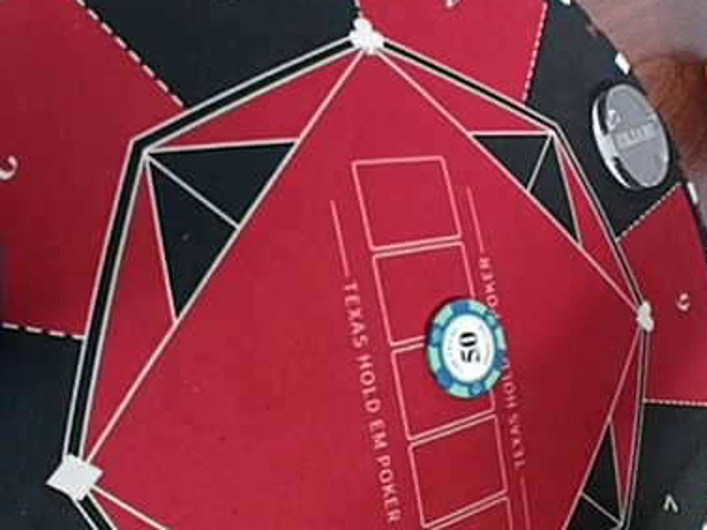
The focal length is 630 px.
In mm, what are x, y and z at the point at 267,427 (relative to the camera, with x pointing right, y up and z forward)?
(-29, -56, 210)

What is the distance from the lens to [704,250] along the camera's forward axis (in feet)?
1.200

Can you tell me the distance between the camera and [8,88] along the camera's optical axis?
0.605ft

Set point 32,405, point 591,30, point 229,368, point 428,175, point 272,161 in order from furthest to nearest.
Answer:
point 591,30
point 428,175
point 272,161
point 229,368
point 32,405

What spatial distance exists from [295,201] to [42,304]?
9.7 centimetres

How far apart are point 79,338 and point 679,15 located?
1.516 ft

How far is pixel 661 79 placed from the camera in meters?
0.378

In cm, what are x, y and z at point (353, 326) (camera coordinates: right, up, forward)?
(0.0, -2.3, 23.3)

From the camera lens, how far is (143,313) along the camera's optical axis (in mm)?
197

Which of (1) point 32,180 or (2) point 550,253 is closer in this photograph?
(1) point 32,180

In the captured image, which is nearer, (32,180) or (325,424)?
(32,180)

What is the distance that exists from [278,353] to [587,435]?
0.544ft

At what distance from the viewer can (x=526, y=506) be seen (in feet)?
0.859

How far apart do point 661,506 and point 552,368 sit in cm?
12.4

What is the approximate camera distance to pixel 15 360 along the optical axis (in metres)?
0.173

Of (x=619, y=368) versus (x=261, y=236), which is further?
(x=619, y=368)

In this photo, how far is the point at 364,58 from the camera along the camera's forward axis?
0.256 m

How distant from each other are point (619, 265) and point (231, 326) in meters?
0.213

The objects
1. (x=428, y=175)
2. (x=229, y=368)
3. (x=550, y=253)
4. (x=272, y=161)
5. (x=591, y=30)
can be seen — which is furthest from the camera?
(x=591, y=30)

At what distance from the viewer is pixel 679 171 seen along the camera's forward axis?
0.364m

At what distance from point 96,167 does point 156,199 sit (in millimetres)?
23

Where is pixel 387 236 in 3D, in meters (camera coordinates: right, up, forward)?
(0.013, 0.011, 0.247)

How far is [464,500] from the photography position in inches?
9.68
